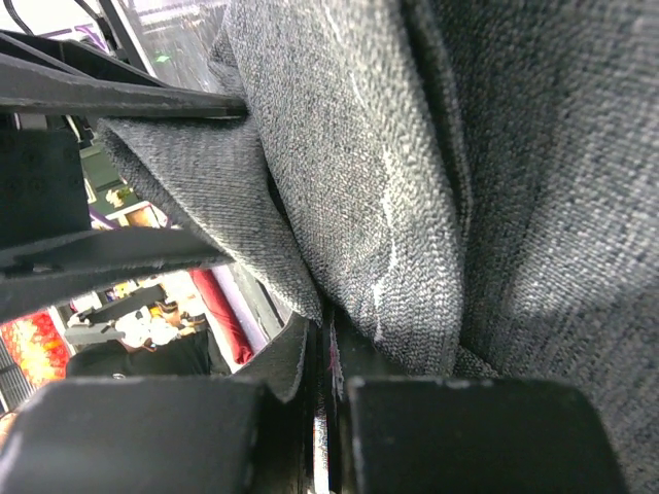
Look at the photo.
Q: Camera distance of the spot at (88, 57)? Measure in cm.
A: 14.8 centimeters
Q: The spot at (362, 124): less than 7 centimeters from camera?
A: No
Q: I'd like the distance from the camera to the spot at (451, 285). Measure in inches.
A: 3.5 inches
